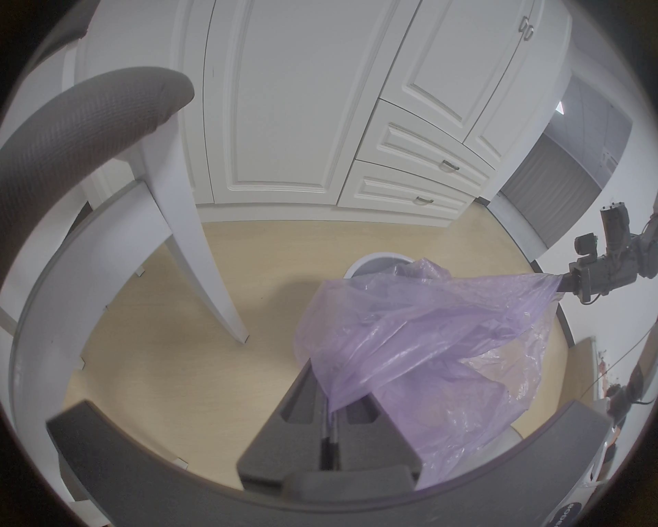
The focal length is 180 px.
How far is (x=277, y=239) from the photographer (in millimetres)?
563

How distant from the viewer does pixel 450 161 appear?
0.54 meters

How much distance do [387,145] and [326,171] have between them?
0.20 metres

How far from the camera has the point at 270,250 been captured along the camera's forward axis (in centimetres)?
53.0

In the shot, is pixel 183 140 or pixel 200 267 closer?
pixel 200 267

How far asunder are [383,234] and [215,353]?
71.2 cm

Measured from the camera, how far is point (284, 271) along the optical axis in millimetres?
501

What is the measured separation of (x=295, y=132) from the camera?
1.221 feet

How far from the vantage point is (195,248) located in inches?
4.74

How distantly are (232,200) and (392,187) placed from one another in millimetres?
551

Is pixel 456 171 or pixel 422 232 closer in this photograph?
pixel 456 171

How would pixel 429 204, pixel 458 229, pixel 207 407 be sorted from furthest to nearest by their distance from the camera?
pixel 458 229 > pixel 429 204 > pixel 207 407

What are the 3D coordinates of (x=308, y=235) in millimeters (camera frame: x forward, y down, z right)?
(612, -97, -70)

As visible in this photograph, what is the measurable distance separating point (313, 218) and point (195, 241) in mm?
560

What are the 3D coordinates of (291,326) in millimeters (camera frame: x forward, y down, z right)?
(415, 154, -91)

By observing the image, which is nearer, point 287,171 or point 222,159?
point 222,159

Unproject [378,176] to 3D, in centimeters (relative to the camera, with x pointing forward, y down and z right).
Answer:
(54.9, -29.4, 16.9)

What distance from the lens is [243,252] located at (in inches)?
19.67

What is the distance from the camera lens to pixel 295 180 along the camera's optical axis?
0.49 m

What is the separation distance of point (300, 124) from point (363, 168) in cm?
23.7

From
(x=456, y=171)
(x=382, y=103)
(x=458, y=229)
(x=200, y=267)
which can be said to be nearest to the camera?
(x=200, y=267)

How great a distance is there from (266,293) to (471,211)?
1972 millimetres

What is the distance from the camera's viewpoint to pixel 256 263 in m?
0.49
